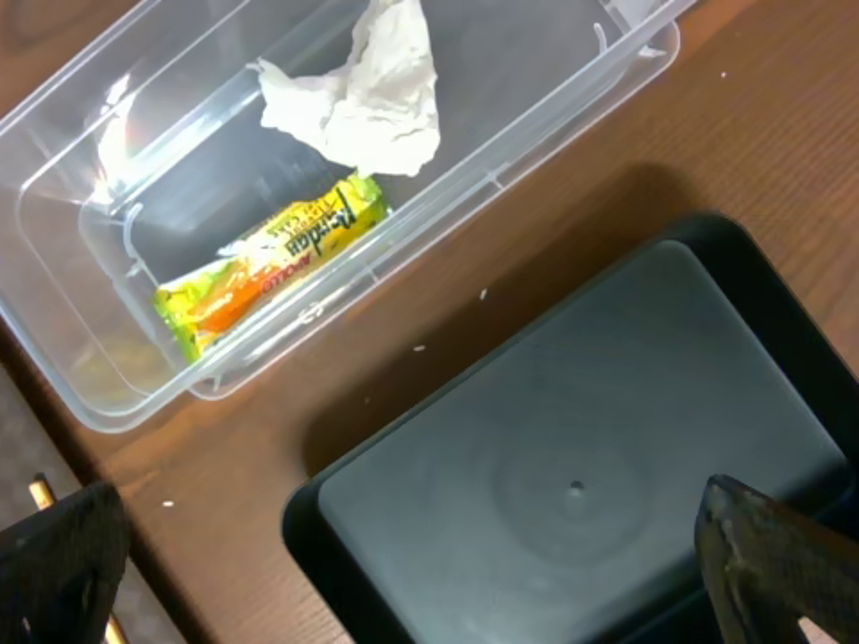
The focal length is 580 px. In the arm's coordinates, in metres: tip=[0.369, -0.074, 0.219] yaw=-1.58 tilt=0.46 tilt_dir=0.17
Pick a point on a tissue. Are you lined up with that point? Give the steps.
Tissue: at (369, 88)
Going straight down, the gripper lands at: (437, 392)
Offset right in the picture ≈ -0.032 m
Offset up in the picture ≈ 0.154 m
Picture right, in the arm's axes = (cos(yaw), sin(yaw)) = (cos(-1.58), sin(-1.58)) = (-0.009, -1.000)
Picture up, in the arm's axes = (-sin(yaw), cos(yaw)) = (1.000, -0.009)
Move = offset right * picture right + offset up * picture up = -0.032 * (-0.009, -1.000) + 0.154 * (1.000, -0.009) = (0.154, 0.031) m
Goal = tip + move = (0.369, -0.074) + (0.154, 0.031) = (0.523, -0.043) m
Length of the move = sqrt(0.154^2 + 0.031^2) = 0.157 m
Lined up (within 0.02 m)? 0.157 >= 0.02, so no
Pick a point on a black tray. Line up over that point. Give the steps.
Black tray: at (600, 448)
Going straight down, the gripper lands at: (437, 392)
Offset right in the picture ≈ 0.088 m
Offset up in the picture ≈ -0.030 m
Picture right, in the arm's axes = (cos(yaw), sin(yaw)) = (cos(-1.58), sin(-1.58)) = (-0.009, -1.000)
Picture up, in the arm's axes = (-sin(yaw), cos(yaw)) = (1.000, -0.009)
Move = offset right * picture right + offset up * picture up = 0.088 * (-0.009, -1.000) + (-0.030) * (1.000, -0.009) = (-0.031, -0.088) m
Goal = tip + move = (0.369, -0.074) + (-0.031, -0.088) = (0.338, -0.162) m
Length of the move = sqrt((-0.031)^2 + (-0.088)^2) = 0.093 m
Lined up before the move (within 0.02 m)? 0.093 >= 0.02, so no
